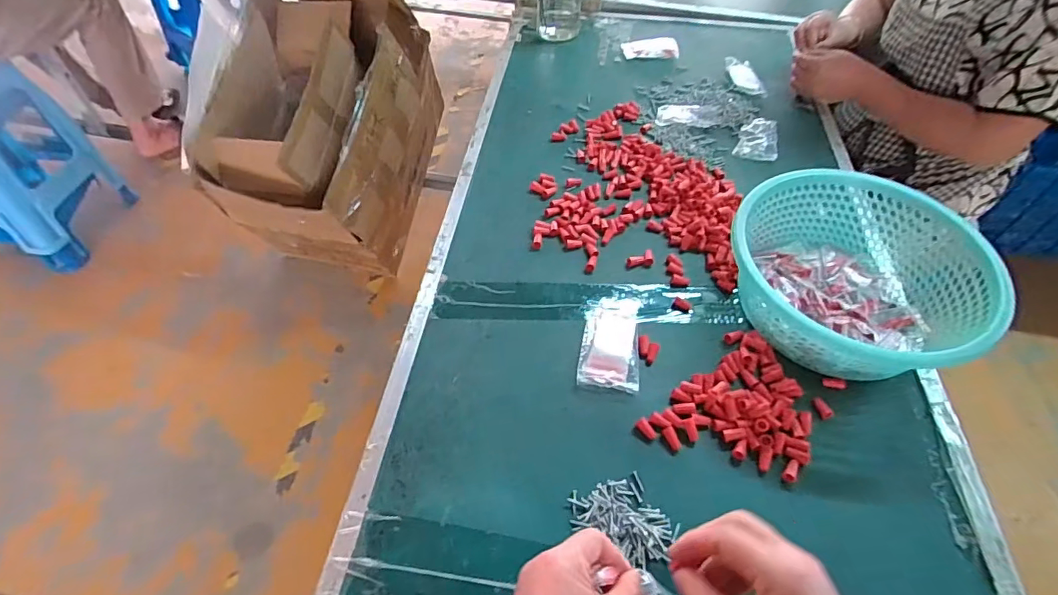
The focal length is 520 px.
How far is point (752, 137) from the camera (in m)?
0.839
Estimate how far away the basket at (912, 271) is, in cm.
60.3
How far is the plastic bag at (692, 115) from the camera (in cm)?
89.1
